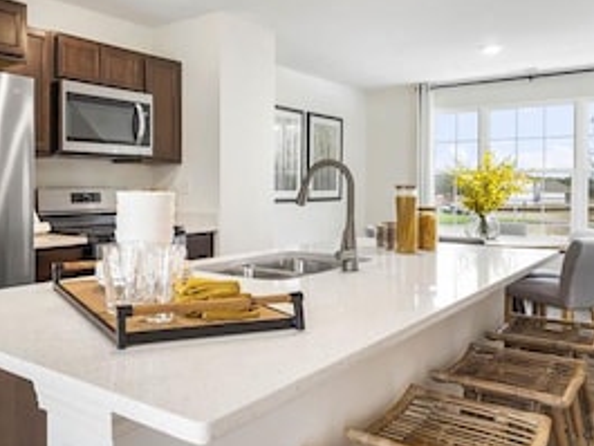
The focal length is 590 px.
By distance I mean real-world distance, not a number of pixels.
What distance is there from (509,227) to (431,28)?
9.43 ft

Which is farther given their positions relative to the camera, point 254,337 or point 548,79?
point 548,79

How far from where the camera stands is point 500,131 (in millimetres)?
6947

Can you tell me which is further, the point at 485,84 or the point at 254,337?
the point at 485,84

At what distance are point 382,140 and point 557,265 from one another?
2.46 metres

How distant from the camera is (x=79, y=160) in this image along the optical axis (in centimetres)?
374

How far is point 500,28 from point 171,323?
435 centimetres

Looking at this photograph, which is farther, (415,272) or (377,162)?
(377,162)

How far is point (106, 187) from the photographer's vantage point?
3.95 m

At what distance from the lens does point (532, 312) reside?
5.06 meters

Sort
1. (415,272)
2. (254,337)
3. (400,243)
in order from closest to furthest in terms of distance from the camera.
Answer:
(254,337) → (415,272) → (400,243)

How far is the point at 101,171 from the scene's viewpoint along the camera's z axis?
3920 millimetres

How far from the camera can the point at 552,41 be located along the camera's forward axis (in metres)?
5.25

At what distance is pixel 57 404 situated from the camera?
96 cm

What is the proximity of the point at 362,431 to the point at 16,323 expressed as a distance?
84 cm

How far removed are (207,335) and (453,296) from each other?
87 cm

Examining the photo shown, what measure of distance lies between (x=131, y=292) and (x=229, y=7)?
121 inches

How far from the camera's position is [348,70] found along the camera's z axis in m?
6.23

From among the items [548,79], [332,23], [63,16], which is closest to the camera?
[63,16]

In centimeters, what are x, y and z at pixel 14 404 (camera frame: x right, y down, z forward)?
(-55, 35, 107)

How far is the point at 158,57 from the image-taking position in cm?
409

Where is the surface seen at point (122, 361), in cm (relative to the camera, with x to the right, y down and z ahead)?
(-30, 24, 97)

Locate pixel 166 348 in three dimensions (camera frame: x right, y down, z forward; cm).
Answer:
(-25, 23, 108)
